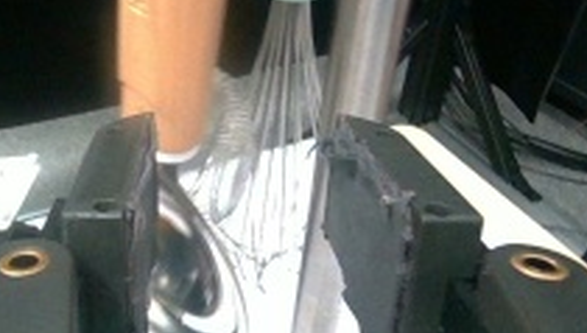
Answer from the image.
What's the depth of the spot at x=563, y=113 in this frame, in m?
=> 1.806 meters
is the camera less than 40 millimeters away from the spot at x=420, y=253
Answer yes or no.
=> no
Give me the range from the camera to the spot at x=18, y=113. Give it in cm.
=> 130.3 centimeters
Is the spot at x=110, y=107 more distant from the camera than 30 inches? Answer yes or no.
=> yes
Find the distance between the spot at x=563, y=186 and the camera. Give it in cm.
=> 163.3 centimeters
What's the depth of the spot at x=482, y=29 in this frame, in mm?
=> 1616 millimeters
